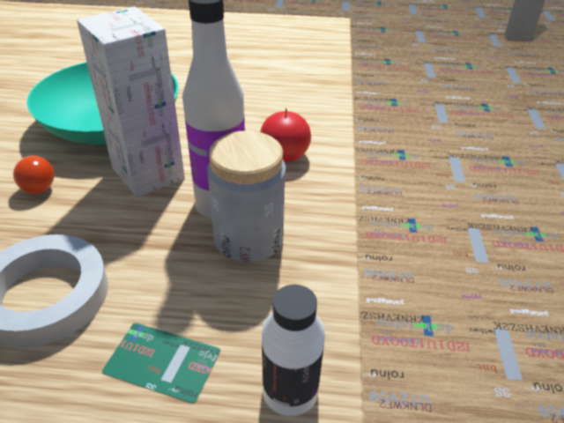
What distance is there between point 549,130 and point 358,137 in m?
0.78

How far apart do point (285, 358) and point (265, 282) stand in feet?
0.52

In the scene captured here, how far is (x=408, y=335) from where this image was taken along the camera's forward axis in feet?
4.45

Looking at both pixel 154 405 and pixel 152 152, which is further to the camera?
pixel 152 152

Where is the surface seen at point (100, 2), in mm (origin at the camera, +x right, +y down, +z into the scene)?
(-1051, -1215, 3050)

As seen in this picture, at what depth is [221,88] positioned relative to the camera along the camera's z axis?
0.48 metres

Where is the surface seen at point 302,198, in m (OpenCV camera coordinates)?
(0.024, -0.015, 0.610)

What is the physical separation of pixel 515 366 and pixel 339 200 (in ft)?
3.08

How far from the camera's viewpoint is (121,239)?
1.822 ft

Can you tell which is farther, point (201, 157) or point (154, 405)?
point (201, 157)

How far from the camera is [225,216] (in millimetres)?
493

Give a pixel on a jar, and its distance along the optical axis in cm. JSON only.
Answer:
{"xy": [247, 195], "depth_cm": 46.8}

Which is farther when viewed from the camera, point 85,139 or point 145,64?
point 85,139

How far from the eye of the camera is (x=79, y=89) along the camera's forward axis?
2.455 ft

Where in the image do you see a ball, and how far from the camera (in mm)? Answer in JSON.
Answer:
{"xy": [33, 174], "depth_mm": 581}

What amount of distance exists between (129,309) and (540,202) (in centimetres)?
163.5

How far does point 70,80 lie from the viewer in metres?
0.74

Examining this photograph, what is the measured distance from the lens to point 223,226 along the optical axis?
0.50 m

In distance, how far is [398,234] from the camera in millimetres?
1636
